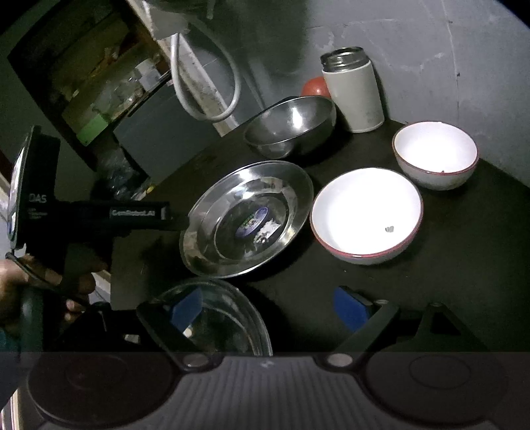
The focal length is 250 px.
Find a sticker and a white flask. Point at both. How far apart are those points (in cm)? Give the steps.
Sticker: pixel (251, 223), depth ≈ 26.6 cm
White flask: pixel (353, 89), depth ≈ 24.5 cm
Offset across the image ≈ 19.8 cm
Depth offset = 26.6 - 24.5 = 2.1 cm
Distance = sqrt(offset across the image^2 + depth offset^2) = sqrt(19.8^2 + 2.1^2) = 19.9 cm
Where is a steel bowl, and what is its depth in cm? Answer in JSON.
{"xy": [291, 127], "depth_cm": 31.4}
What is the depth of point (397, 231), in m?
0.16
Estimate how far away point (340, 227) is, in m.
0.18
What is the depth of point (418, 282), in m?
0.15
